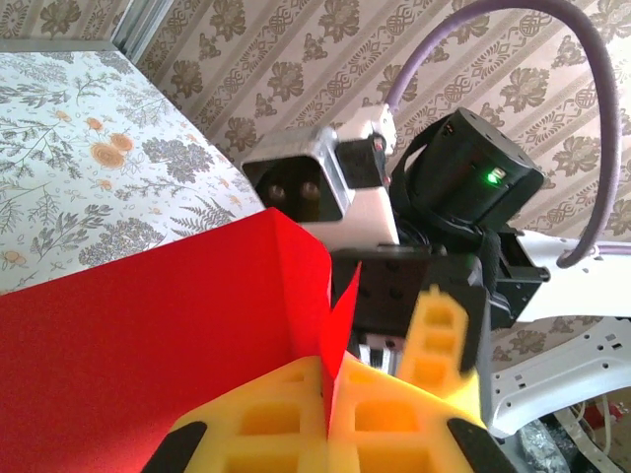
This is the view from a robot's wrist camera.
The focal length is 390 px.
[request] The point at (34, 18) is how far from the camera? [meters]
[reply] 0.521 m.
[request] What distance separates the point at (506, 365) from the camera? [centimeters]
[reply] 82.6 cm.
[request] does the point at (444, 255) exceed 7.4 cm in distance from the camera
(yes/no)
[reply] Yes.
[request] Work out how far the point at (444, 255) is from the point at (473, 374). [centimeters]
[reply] 5.9 cm.
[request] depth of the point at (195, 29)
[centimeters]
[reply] 67.4 cm.
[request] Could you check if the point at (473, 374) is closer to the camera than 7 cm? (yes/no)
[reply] No.
